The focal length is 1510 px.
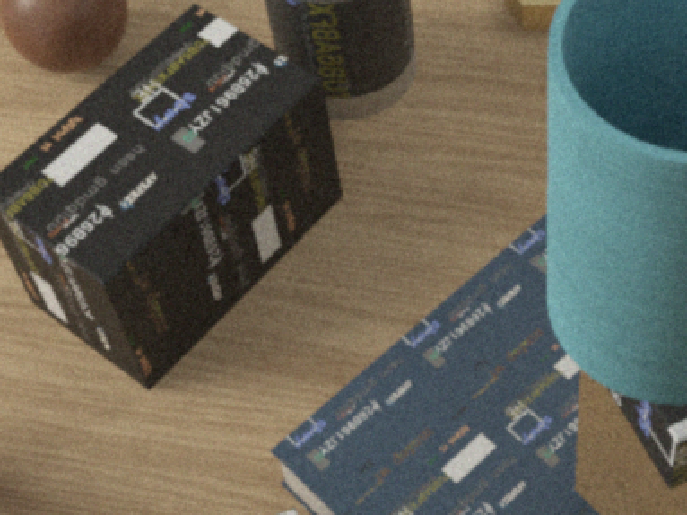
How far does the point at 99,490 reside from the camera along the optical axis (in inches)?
22.94

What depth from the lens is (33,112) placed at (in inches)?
27.29

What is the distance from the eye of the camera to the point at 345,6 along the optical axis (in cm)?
61.1

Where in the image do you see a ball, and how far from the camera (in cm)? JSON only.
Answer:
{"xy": [63, 9], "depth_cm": 66.0}

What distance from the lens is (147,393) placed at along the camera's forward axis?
23.78 inches

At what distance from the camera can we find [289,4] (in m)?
0.617

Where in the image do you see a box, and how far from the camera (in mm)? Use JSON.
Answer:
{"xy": [167, 192], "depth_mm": 559}

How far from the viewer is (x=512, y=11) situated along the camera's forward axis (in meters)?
0.693
